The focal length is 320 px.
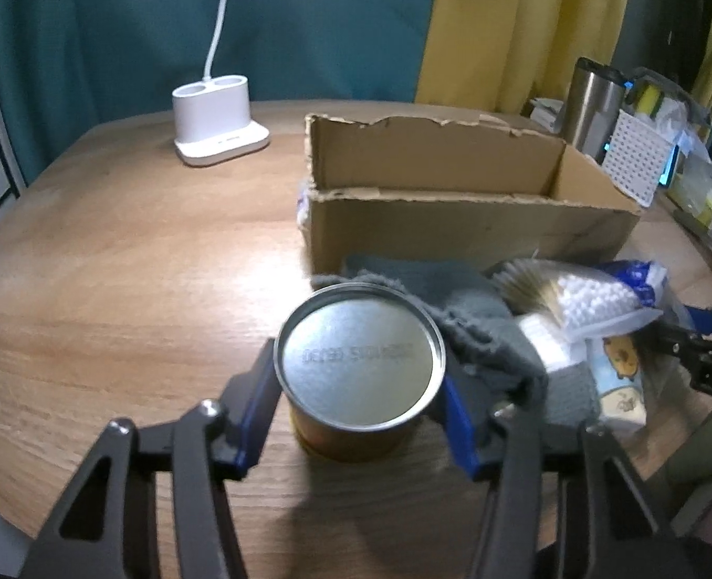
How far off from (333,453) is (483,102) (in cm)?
61.1

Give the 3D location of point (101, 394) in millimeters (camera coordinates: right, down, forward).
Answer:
(-139, 61, 128)

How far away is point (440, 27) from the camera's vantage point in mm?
370

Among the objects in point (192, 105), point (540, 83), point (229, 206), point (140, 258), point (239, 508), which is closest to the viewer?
point (239, 508)

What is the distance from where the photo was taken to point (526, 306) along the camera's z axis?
172 millimetres

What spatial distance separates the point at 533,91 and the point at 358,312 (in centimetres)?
69.2

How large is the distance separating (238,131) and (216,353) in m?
0.28

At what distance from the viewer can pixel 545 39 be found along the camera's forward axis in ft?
1.34

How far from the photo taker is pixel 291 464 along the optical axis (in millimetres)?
126

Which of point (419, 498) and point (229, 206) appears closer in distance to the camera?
point (419, 498)

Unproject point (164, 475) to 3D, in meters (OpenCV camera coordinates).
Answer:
(-0.088, 0.089, 0.111)

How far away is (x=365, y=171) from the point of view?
9.99 inches

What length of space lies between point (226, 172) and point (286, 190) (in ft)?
0.25

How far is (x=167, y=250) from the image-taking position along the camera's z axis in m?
0.20

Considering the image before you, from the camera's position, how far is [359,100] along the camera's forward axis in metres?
0.48

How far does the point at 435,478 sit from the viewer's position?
125mm

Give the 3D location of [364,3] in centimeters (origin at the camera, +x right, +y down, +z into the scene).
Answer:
(1.3, -42.1, 33.5)

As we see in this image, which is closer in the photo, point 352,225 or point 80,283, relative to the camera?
point 352,225

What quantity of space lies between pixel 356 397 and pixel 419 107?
516 millimetres

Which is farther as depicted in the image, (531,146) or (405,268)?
(531,146)

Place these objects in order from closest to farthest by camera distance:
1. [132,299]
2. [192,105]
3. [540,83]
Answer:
[132,299], [192,105], [540,83]

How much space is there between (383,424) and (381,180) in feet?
0.72

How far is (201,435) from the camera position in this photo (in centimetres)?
6.6
